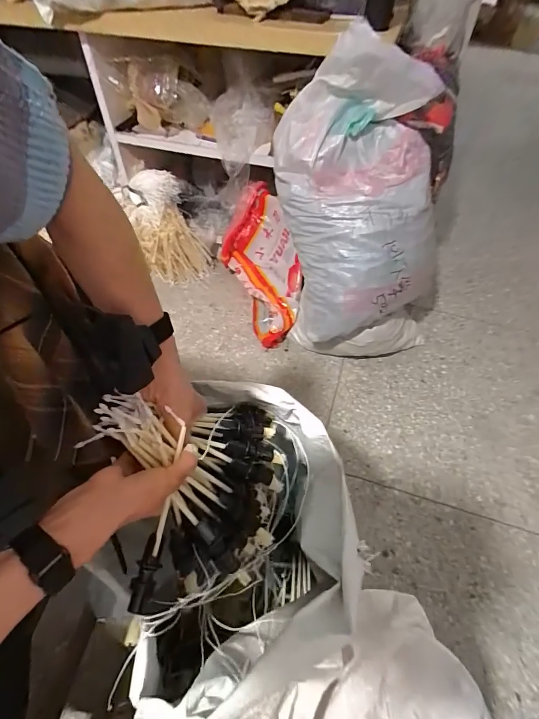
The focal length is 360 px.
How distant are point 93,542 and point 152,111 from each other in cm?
130.4

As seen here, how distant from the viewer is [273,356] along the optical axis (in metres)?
1.236

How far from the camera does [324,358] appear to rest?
1.235 meters

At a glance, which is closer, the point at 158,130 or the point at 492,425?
the point at 492,425

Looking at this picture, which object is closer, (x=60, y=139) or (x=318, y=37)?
(x=60, y=139)

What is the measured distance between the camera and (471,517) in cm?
90.5

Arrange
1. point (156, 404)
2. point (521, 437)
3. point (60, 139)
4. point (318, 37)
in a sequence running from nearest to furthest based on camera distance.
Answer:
point (60, 139) < point (156, 404) < point (318, 37) < point (521, 437)

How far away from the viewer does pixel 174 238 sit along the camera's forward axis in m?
1.335

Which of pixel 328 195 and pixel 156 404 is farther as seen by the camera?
pixel 328 195

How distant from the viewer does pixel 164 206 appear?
131.3cm

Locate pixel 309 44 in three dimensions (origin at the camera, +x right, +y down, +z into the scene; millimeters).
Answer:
(102, -798, 919)

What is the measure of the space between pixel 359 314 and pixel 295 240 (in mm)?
276

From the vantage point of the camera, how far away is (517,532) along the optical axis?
2.895 feet

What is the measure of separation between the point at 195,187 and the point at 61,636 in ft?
4.993

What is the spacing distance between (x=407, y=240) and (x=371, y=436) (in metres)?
0.544

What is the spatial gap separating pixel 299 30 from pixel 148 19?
41.6 cm

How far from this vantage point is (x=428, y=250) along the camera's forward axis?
3.312ft

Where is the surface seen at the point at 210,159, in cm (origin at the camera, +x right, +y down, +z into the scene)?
(-20.1, -67.9, 123.0)

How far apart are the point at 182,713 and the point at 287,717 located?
16.7 cm

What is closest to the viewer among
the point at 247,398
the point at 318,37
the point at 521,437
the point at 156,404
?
the point at 156,404

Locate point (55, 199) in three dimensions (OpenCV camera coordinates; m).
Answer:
(-0.149, -0.112, 0.253)

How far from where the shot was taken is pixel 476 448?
1.016 metres

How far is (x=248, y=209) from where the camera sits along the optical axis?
1.311 m
